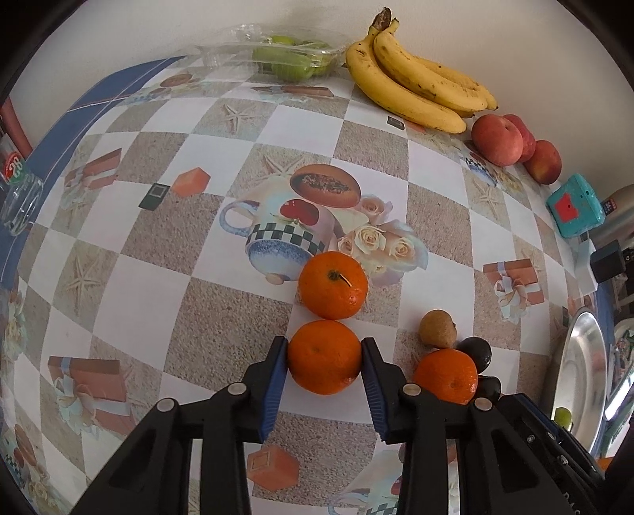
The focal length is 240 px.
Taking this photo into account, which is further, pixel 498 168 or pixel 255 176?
pixel 498 168

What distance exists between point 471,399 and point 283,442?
11.4 cm

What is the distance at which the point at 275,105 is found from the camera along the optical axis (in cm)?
19.9

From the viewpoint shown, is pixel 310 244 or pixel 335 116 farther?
pixel 335 116

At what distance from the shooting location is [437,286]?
0.164m

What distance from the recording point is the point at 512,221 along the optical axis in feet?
0.680

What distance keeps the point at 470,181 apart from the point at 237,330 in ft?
0.856

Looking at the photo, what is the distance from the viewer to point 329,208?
16.9 cm

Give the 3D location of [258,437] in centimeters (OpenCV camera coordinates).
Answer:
(-2.0, 5.1, 6.5)

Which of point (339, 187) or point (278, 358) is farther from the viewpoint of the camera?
point (339, 187)

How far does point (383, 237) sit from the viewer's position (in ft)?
0.553

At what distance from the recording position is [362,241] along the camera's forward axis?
165 mm

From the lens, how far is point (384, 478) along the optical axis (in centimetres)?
11.4

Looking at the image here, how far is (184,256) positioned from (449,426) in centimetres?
16.7

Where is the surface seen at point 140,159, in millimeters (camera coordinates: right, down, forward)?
(-166, -110, 158)

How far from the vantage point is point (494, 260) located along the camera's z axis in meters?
0.183

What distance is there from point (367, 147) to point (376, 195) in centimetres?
5.7
